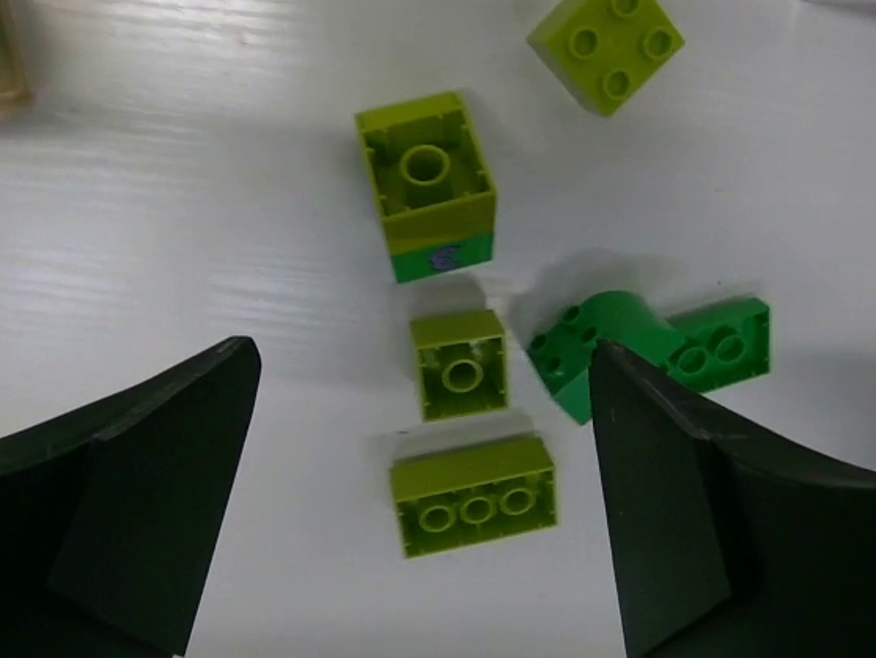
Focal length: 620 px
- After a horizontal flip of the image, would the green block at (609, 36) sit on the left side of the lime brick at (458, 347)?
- Yes
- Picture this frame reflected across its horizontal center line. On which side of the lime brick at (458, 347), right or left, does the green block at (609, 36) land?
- Right
